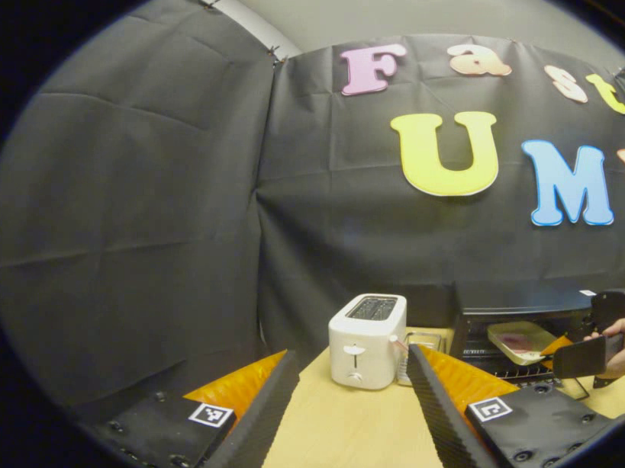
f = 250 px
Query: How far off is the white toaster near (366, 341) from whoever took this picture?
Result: About 38.8 cm.
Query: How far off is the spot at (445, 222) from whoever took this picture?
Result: About 64.5 cm.
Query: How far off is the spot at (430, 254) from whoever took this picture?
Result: About 66.0 cm.
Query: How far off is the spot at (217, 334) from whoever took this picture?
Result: About 65.0 cm.
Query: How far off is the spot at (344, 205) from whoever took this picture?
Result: About 78.5 cm.
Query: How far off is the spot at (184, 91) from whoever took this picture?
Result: About 65.6 cm.
